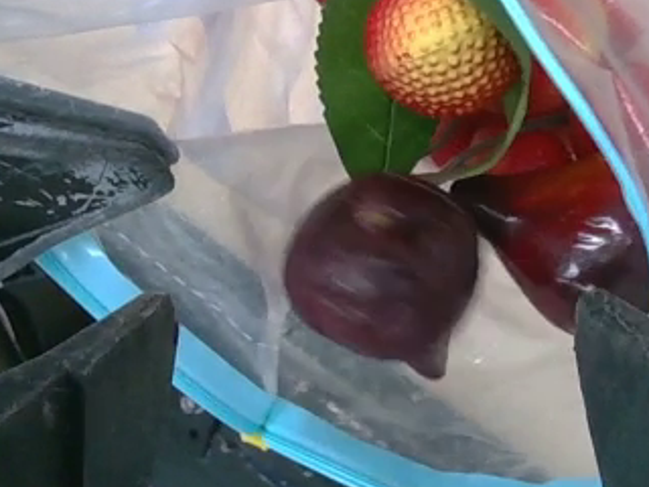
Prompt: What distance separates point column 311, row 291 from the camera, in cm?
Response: Depth: 18.4 cm.

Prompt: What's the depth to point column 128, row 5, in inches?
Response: Around 5.6 in.

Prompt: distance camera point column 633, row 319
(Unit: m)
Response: 0.123 m.

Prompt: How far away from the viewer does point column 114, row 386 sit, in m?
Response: 0.117 m, roughly.

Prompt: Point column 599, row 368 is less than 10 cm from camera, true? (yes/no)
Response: No.

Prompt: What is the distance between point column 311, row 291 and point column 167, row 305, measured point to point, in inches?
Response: approx 1.8 in

